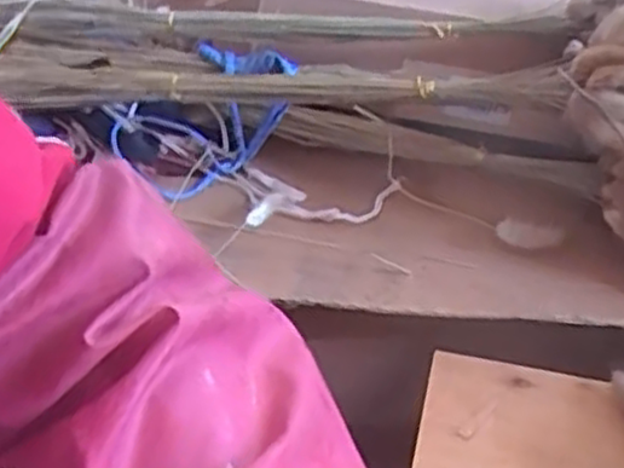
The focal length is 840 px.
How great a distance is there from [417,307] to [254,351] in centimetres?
19.3

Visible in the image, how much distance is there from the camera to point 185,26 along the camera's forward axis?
2.014ft

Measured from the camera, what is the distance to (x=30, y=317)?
0.284 metres

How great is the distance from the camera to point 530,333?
1.651 ft

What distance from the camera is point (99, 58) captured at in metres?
0.605

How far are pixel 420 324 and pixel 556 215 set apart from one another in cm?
11.7

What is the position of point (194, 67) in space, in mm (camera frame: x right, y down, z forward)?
(-81, -117, 593)

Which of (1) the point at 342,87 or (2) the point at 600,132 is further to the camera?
(1) the point at 342,87

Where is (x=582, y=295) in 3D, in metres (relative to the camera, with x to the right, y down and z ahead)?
(0.168, 0.039, 0.507)

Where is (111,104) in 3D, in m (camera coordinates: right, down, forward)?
(-0.142, -0.094, 0.619)

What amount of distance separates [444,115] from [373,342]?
183mm

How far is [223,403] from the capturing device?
0.301 meters

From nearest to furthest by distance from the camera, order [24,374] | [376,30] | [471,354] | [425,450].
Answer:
1. [24,374]
2. [425,450]
3. [471,354]
4. [376,30]

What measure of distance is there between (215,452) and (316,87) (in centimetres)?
31.3

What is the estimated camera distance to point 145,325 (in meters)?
0.291

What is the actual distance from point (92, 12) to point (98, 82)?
2.42 inches

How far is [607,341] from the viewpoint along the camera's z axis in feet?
1.617

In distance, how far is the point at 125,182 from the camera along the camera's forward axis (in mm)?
317

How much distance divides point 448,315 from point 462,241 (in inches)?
2.45

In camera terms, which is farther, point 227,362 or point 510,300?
point 510,300

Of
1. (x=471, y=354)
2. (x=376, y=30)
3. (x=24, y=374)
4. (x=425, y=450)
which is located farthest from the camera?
(x=376, y=30)

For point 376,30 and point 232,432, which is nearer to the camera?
point 232,432

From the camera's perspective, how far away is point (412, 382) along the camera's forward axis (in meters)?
0.547
